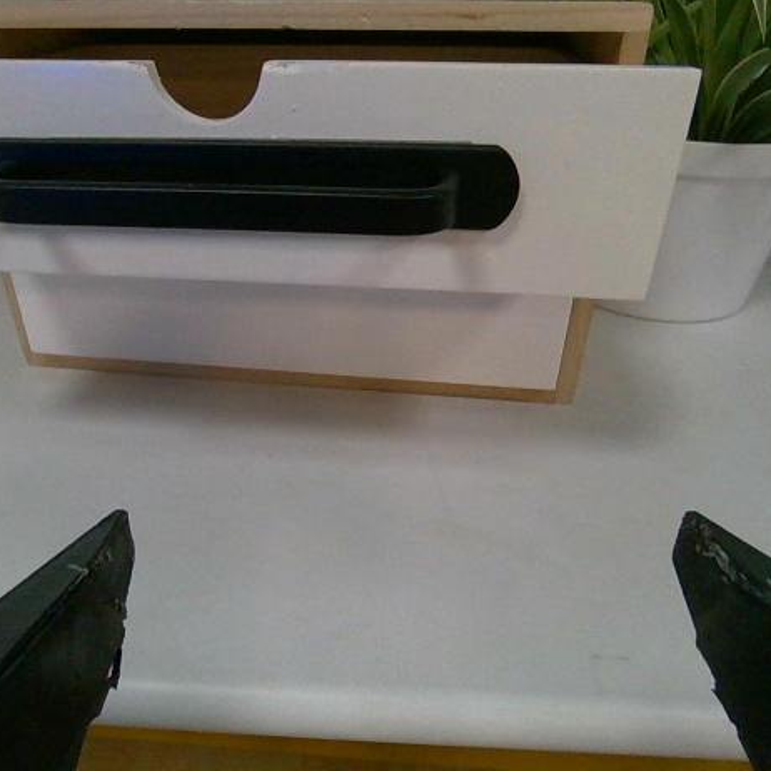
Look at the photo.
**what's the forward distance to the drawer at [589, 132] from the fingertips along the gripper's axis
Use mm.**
About 156 mm.

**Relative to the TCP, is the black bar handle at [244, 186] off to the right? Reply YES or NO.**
NO

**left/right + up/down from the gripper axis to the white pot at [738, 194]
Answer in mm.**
You'd move 252 mm right and 41 mm down.

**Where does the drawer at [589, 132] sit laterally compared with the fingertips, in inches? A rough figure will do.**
Approximately 3 in right.

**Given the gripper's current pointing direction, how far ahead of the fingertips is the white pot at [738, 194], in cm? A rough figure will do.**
About 36 cm along the axis.

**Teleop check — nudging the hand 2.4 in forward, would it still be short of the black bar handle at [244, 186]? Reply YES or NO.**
YES

